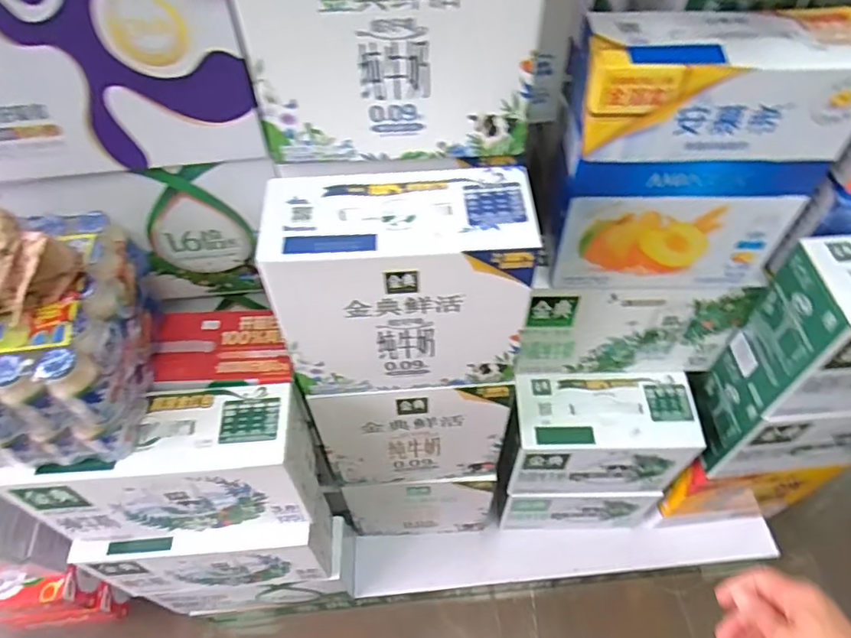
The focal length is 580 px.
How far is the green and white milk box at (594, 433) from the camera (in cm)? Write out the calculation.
Endpoints: (509, 436), (703, 434)
Actual size ≈ 33.1 cm
Size in pixels = √((703 − 509)² + (436 − 434)²) = 194 px
Distance = focal length × actual size / size in pixels = 580 × 33.1 / 194 = 99.0 cm
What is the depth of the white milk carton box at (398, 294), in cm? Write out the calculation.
Endpoints: (255, 262), (537, 262)
Actual size ≈ 32.2 cm
Size in pixels = 537 − 255 = 282 px
Distance = focal length × actual size / size in pixels = 580 × 32.2 / 282 = 66.2 cm
